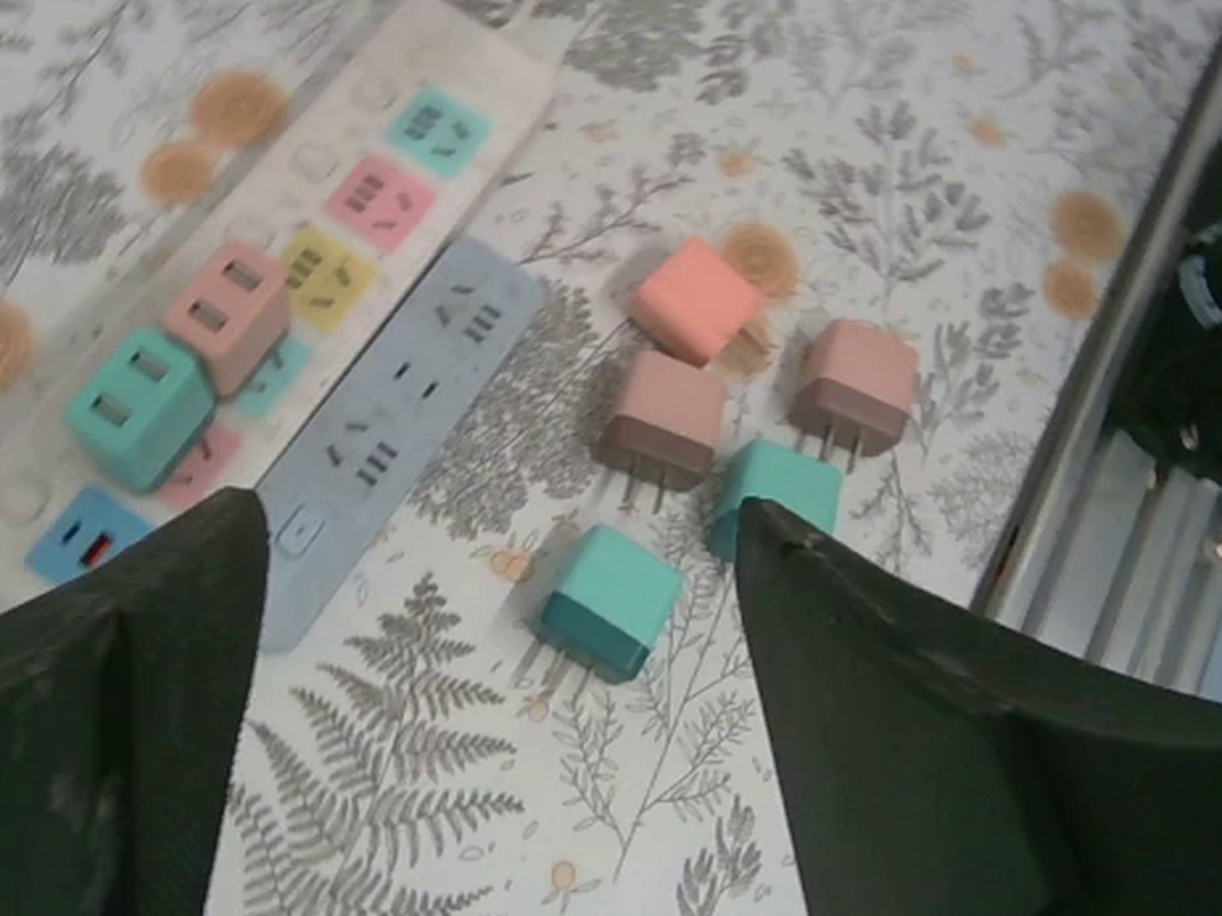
- If the frame were rotated by one half-turn, where would the grey-blue plastic power strip sit relative to the teal cube plug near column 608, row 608, right or left?
- right
- In the camera's image, would moving the teal cube plug straight to the right head it toward the grey-blue plastic power strip?
- no
- If you cropped rows off the bottom of the photo one at a time, which of the grey-blue plastic power strip or the teal cube plug would disappear first?
- the teal cube plug
- Were the photo printed and hung upside down on a wall, which of the grey-blue plastic power strip or the teal cube plug would be seen nearer the ceiling?
- the teal cube plug
